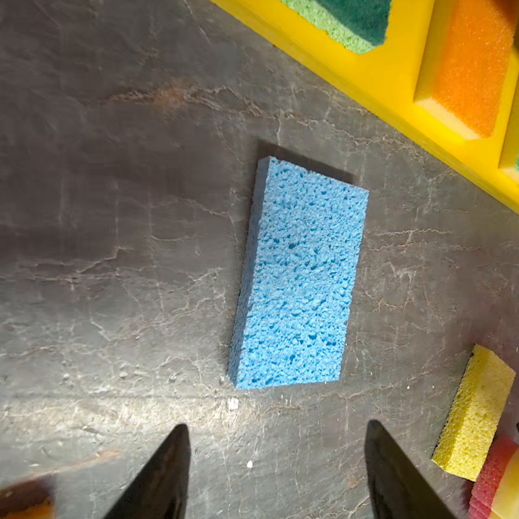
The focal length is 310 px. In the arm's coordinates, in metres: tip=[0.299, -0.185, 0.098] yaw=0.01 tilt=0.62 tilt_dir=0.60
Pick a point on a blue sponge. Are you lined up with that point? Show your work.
Blue sponge: at (307, 214)
Where the gripper would land if lowered vertically: (191, 341)
Error right in the image ≈ 0.065 m
Error up in the image ≈ 0.063 m
Image right, in the arm's axes = (cos(yaw), sin(yaw)) = (cos(0.01), sin(0.01)) = (1.000, 0.010)
Image up, in the arm's axes = (-sin(yaw), cos(yaw)) = (-0.010, 1.000)
Move = error right * image right + error up * image up = 0.065 * (1.000, 0.010) + 0.063 * (-0.010, 1.000) = (0.064, 0.064) m
New position = tip + move = (0.299, -0.185) + (0.064, 0.064) = (0.363, -0.121) m
Length of the move = sqrt(0.064^2 + 0.064^2) = 0.091 m
Lined up (within 0.02 m)? 0.091 >= 0.02, so no
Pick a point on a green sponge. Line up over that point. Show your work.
Green sponge: at (347, 11)
Where the gripper would land if lowered vertically: (191, 341)
Error right in the image ≈ 0.076 m
Error up in the image ≈ 0.159 m
Image right, in the arm's axes = (cos(yaw), sin(yaw)) = (cos(0.01), sin(0.01)) = (1.000, 0.010)
Image up, in the arm's axes = (-sin(yaw), cos(yaw)) = (-0.010, 1.000)
Move = error right * image right + error up * image up = 0.076 * (1.000, 0.010) + 0.159 * (-0.010, 1.000) = (0.074, 0.160) m
New position = tip + move = (0.299, -0.185) + (0.074, 0.160) = (0.373, -0.025) m
Length of the move = sqrt(0.074^2 + 0.160^2) = 0.176 m
Lined up before moving (within 0.02 m)? 0.176 >= 0.02, so no
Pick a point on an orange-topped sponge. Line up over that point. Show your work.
Orange-topped sponge: at (463, 70)
Where the gripper would land if lowered vertically: (191, 341)
Error right in the image ≈ 0.180 m
Error up in the image ≈ 0.154 m
Image right, in the arm's axes = (cos(yaw), sin(yaw)) = (cos(0.01), sin(0.01)) = (1.000, 0.010)
Image up, in the arm's axes = (-sin(yaw), cos(yaw)) = (-0.010, 1.000)
Move = error right * image right + error up * image up = 0.180 * (1.000, 0.010) + 0.154 * (-0.010, 1.000) = (0.178, 0.156) m
New position = tip + move = (0.299, -0.185) + (0.178, 0.156) = (0.477, -0.029) m
Length of the move = sqrt(0.178^2 + 0.156^2) = 0.237 m
Lined up before moving (within 0.02 m)? 0.237 >= 0.02, so no
